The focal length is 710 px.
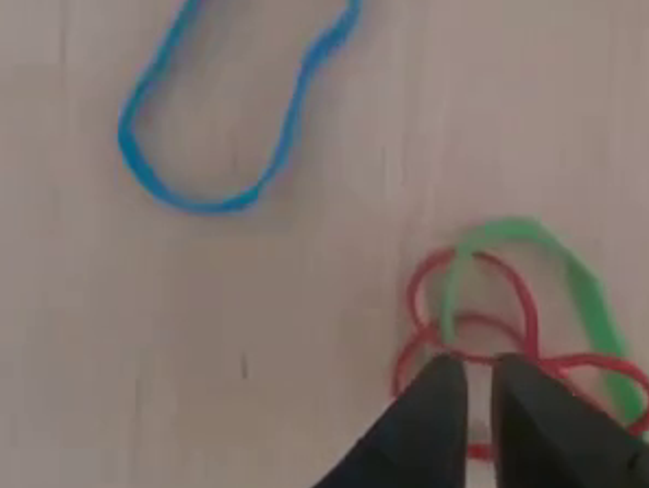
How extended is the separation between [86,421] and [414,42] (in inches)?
4.34

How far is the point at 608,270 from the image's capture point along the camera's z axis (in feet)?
0.527

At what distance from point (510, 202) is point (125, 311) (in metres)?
0.089

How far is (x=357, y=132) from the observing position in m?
0.159

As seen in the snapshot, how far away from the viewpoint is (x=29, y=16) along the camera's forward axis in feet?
0.516

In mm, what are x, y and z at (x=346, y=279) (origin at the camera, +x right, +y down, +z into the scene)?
(5, 8, 159)

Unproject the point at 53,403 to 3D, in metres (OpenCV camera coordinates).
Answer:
(-0.058, 0.035, 0.158)

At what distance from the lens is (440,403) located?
0.275 ft

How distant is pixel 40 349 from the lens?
15.8 centimetres

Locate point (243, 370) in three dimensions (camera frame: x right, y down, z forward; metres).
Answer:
(-0.018, 0.028, 0.159)

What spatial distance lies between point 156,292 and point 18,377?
3.4 centimetres

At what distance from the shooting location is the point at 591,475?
0.213ft

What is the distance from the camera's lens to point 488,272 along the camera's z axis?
160 mm

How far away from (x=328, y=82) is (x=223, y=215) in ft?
0.122

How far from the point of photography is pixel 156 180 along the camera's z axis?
0.158 meters

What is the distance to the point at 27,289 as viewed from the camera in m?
0.158

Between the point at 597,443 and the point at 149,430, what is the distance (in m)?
0.112

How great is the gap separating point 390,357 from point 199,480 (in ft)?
0.165
